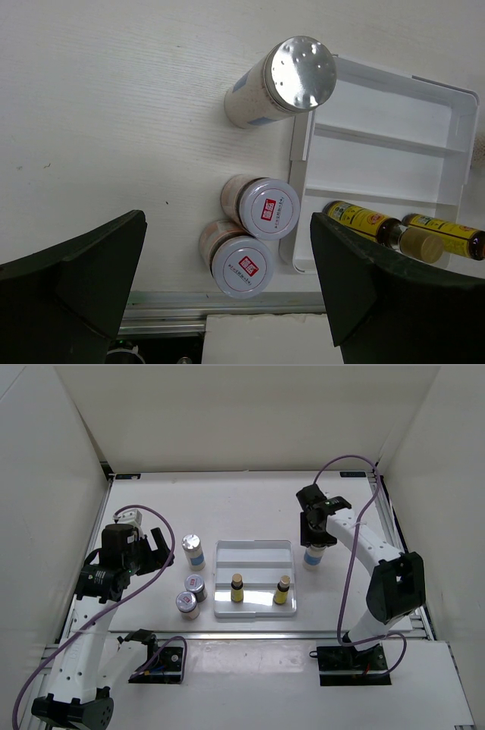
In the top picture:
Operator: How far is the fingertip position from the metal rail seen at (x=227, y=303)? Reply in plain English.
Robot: Measured at the fingertips, my distance to the metal rail seen at (x=227, y=303) is 28.0 cm.
